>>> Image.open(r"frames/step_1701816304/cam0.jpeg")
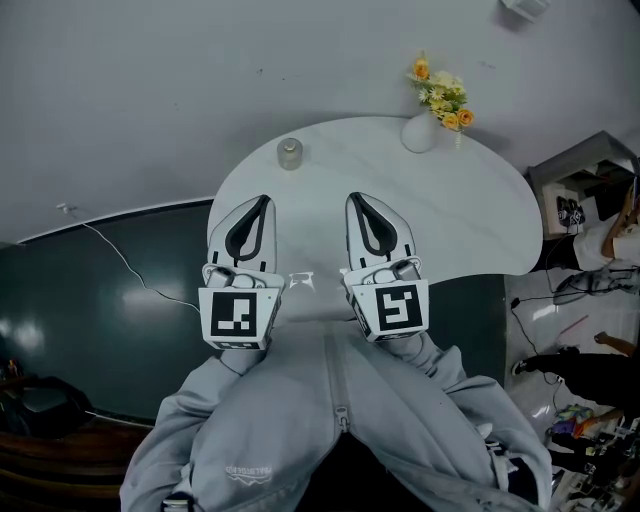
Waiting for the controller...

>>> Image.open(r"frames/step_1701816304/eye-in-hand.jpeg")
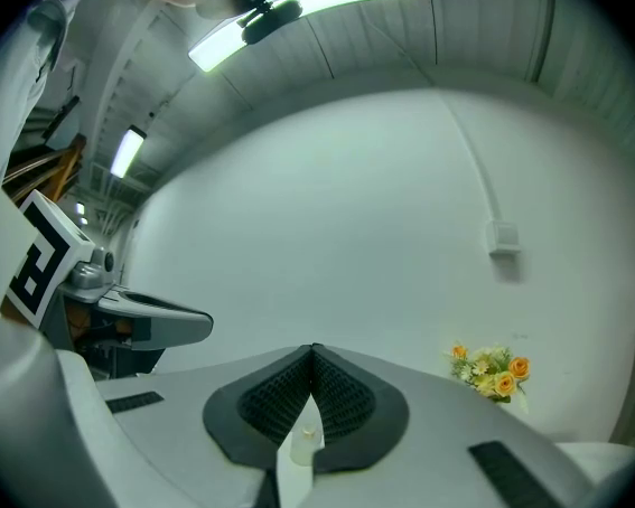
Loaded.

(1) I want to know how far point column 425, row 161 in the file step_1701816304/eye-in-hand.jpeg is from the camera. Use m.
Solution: ~0.489 meters
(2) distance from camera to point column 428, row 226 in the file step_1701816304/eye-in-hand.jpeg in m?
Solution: ~0.437 meters
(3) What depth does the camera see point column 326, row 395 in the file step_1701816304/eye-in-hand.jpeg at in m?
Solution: ~0.084 meters
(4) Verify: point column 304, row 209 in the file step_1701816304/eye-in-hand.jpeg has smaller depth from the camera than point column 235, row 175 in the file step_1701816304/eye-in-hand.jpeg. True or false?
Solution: true
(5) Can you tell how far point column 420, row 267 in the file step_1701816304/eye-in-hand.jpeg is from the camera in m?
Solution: ~0.418 meters
